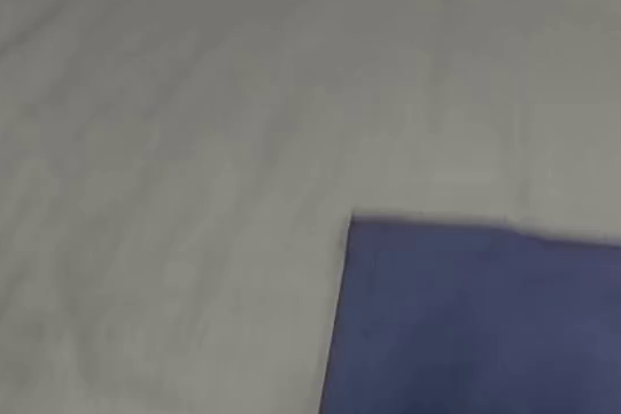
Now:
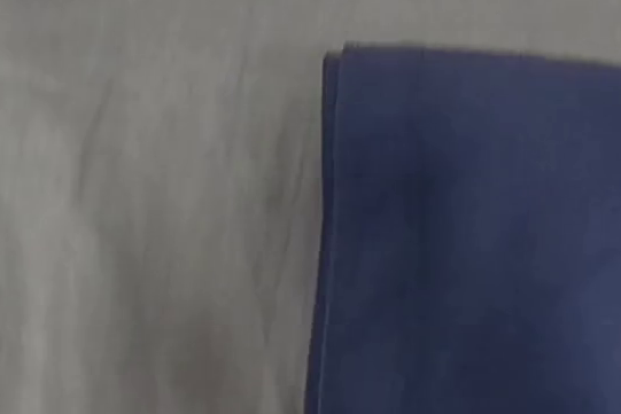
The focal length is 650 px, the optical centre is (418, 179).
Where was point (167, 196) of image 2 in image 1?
out of view
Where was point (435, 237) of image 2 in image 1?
out of view
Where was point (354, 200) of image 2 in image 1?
out of view
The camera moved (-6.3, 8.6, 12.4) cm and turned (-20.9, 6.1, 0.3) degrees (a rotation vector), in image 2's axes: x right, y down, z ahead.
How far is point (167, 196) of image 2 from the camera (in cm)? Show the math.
Same point in image 1: out of view, so can't triangulate
Depth ≈ 14.7 cm
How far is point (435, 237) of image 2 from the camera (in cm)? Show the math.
Same point in image 1: out of view, so can't triangulate
Depth ≈ 14.3 cm
